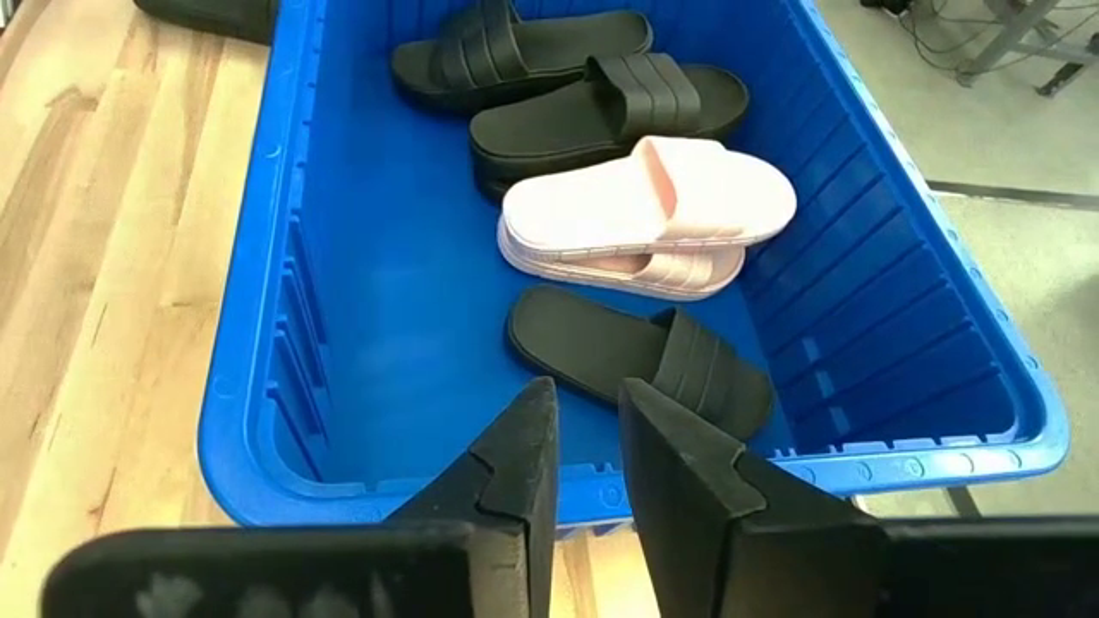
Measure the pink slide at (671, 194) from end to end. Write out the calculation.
Physical size ≈ 24.9 cm
Edge pixels: (504, 206), (790, 186)
Size in pixels = sqrt((790 - 504)^2 + (206 - 186)^2) = 287 px
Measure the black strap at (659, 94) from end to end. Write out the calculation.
Physical size ≈ 8.2 cm
Edge pixels: (604, 98), (695, 92)
Size in pixels = sqrt((695 - 604)^2 + (98 - 92)^2) = 91 px
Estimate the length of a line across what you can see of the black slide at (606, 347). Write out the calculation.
Physical size ≈ 23.2 cm
Edge pixels: (509, 321), (771, 391)
Size in pixels = sqrt((771 - 509)^2 + (391 - 321)^2) = 271 px
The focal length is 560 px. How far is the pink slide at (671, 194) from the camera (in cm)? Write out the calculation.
Depth = focal length * physical size / size in pixels = 560 * 24.9 / 287 = 48.6 cm
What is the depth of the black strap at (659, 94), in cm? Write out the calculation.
Depth = focal length * physical size / size in pixels = 560 * 8.2 / 91 = 50.5 cm
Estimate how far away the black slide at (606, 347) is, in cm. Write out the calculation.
Depth = focal length * physical size / size in pixels = 560 * 23.2 / 271 = 47.9 cm
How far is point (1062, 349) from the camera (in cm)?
198.2
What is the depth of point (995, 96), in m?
2.884
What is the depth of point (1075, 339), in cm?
202.6
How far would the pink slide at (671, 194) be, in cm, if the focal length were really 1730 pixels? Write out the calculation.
Depth = focal length * physical size / size in pixels = 1730 * 24.9 / 287 = 150.1 cm
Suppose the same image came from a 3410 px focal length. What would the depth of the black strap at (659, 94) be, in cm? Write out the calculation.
Depth = focal length * physical size / size in pixels = 3410 * 8.2 / 91 = 307.3 cm
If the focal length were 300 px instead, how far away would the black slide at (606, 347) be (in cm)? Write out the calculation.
Depth = focal length * physical size / size in pixels = 300 * 23.2 / 271 = 25.7 cm
